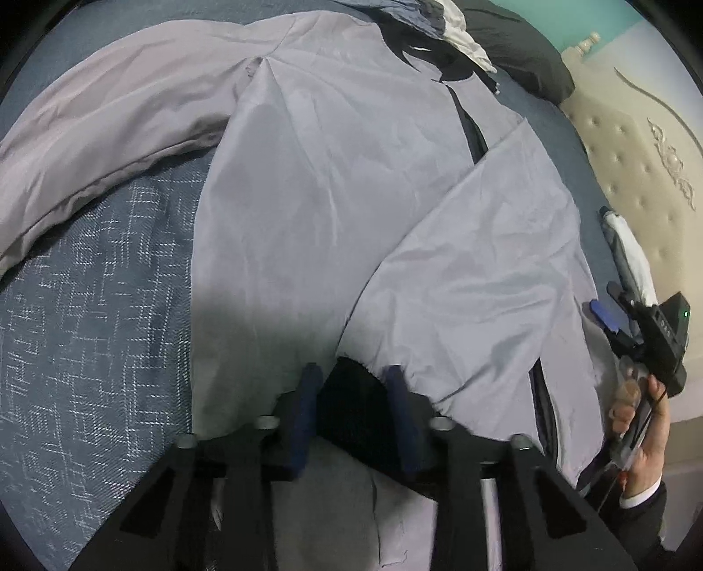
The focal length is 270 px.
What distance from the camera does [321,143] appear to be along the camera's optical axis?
12.8 centimetres

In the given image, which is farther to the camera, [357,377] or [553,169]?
[553,169]

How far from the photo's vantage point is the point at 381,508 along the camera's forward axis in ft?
0.357

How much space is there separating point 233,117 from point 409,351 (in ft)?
0.479

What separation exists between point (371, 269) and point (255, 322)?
0.229ft

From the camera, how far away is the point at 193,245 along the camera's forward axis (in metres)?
0.081

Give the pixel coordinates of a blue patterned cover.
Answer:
[88, 330]

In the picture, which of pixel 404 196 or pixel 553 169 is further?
pixel 553 169

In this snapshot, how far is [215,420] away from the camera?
89 millimetres

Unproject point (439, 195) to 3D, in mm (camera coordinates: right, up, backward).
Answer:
(64, 76, -182)

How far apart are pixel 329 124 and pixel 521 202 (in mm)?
209

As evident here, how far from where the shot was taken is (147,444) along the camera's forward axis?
0.276ft

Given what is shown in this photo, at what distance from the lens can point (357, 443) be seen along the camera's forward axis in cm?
10.9

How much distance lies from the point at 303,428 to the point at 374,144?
0.169m

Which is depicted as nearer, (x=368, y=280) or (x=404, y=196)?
(x=368, y=280)

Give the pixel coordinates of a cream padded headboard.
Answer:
(637,145)

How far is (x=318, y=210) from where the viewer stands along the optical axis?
129mm

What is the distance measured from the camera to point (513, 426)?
0.159 m

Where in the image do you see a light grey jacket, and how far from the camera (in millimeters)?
(343,185), 142 millimeters

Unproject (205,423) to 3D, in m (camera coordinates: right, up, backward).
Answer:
(-0.057, -0.048, -0.086)
